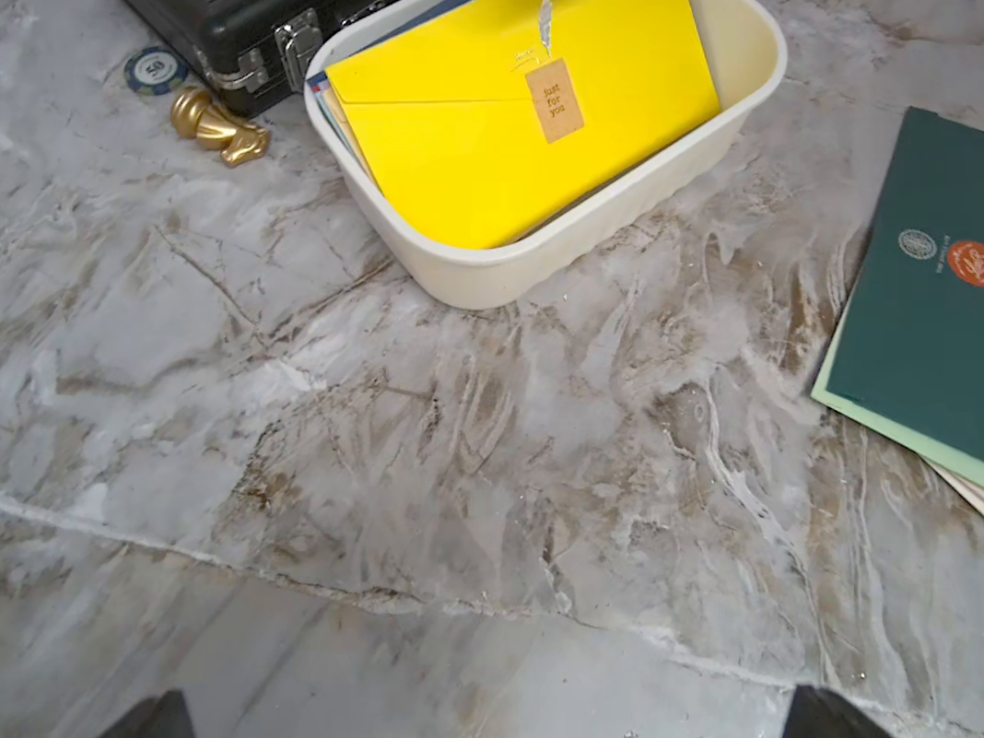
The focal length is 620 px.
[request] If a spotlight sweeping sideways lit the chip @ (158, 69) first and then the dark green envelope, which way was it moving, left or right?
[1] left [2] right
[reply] [2] right
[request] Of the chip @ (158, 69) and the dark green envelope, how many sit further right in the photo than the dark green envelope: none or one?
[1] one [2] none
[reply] [2] none
